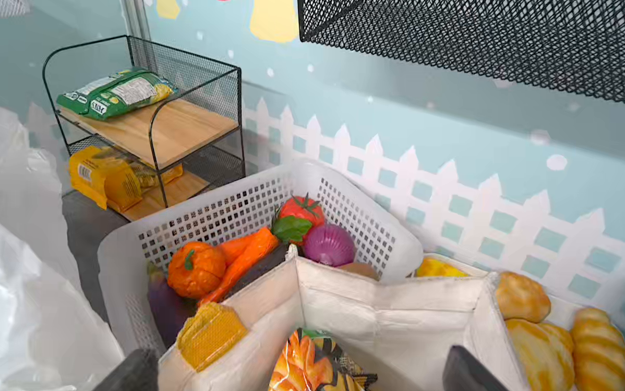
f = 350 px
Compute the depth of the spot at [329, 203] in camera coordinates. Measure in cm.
58 cm.
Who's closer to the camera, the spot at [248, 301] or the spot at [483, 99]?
The spot at [248, 301].
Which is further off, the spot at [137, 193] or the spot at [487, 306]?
The spot at [137, 193].
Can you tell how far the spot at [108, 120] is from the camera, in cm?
55 cm.
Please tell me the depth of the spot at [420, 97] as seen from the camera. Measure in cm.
51 cm.
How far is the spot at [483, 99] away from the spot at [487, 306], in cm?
32 cm.
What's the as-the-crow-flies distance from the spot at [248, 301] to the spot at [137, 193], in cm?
47 cm.
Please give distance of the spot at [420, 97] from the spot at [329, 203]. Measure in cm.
21 cm.
